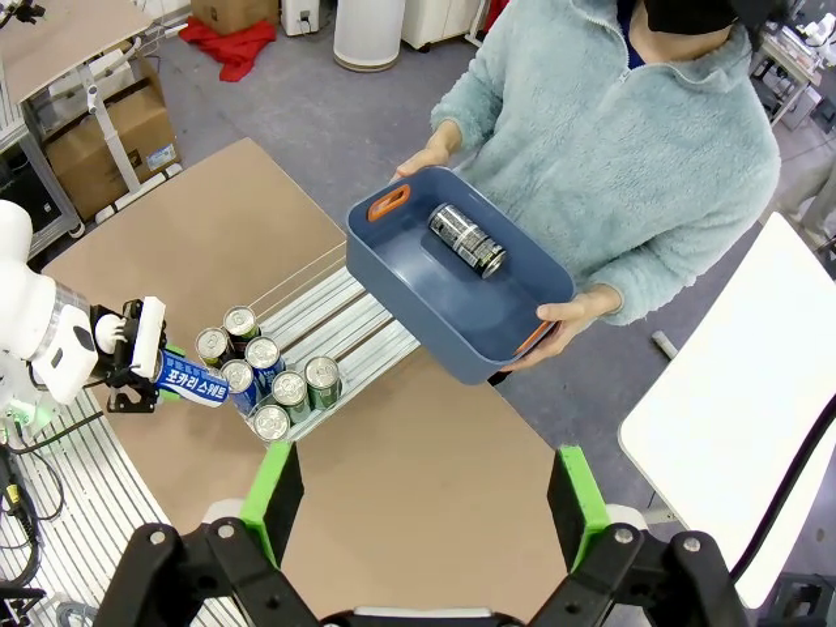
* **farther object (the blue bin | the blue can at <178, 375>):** blue bin
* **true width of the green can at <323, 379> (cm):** 4.8
